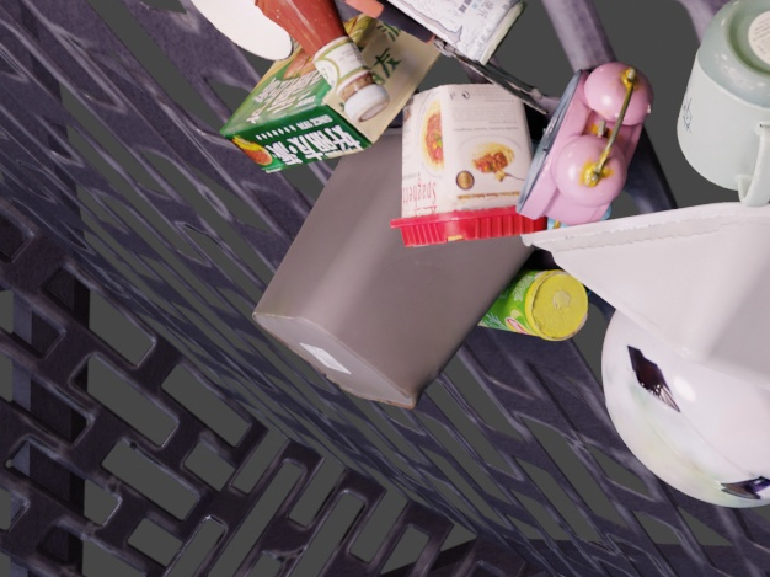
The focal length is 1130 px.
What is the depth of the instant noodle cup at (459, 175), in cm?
92.4
